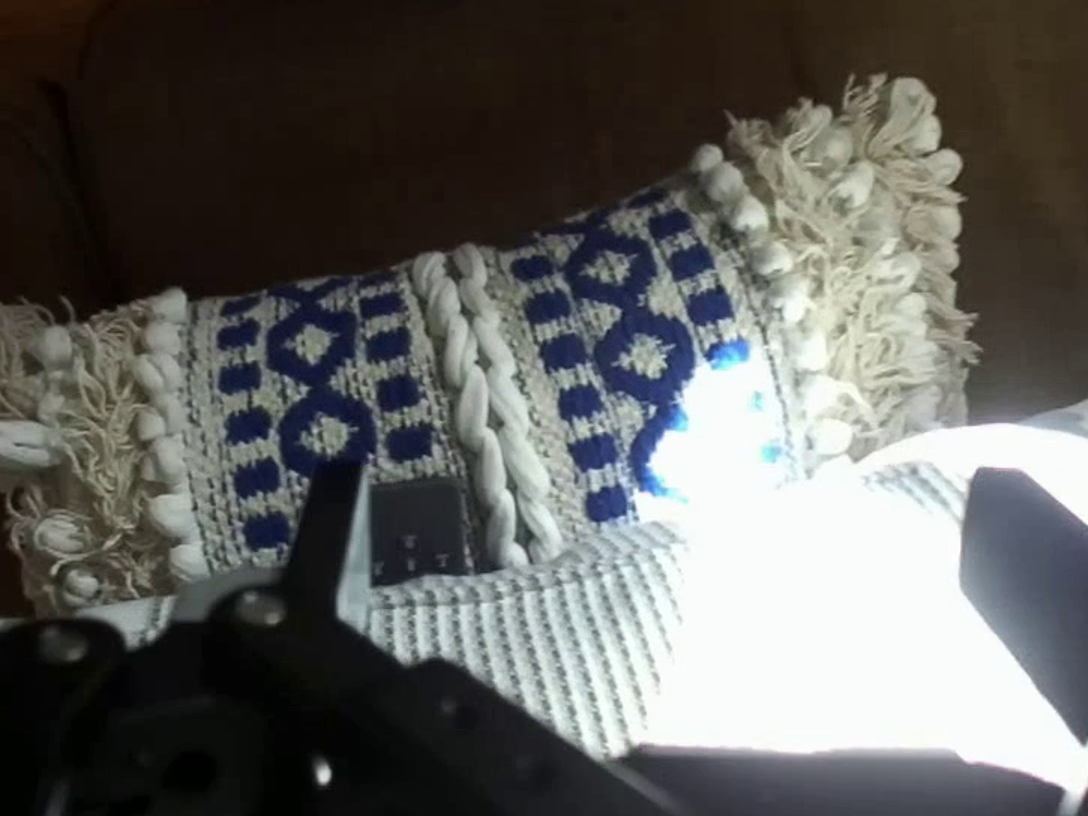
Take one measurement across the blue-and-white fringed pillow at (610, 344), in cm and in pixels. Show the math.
Real span ≈ 43.9 cm
Opposite edges: (6, 504), (957, 253)
Apparent span = √((957 − 6)² + (504 − 253)²) = 984 px
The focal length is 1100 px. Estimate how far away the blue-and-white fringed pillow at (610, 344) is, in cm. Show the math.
Depth = focal length × real span / apparent span = 1100 × 43.9 / 984 = 49.1 cm
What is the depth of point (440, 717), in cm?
9.1
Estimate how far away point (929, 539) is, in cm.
37.1
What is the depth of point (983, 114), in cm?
58.2
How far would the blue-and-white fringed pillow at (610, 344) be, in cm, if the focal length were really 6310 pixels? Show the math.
Depth = focal length × real span / apparent span = 6310 × 43.9 / 984 = 281.5 cm
